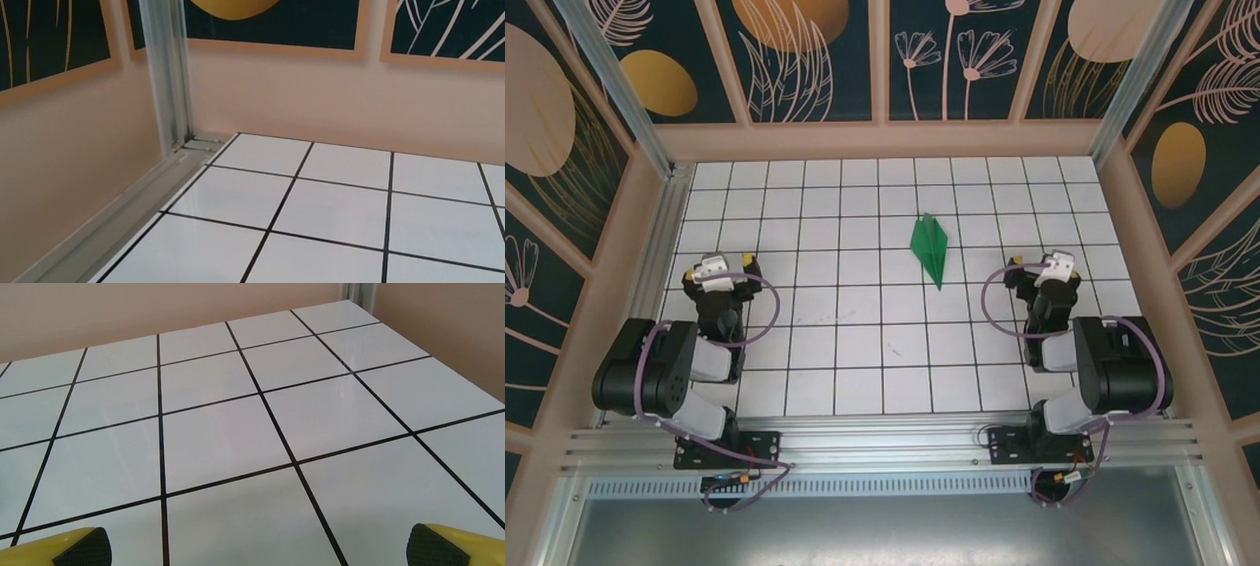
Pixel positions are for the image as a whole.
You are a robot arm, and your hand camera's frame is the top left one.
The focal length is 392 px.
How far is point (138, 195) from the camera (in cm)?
39.1
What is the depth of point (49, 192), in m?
0.36
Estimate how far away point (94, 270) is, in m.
0.29
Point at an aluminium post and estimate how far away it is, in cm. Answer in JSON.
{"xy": [164, 52], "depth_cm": 48.1}
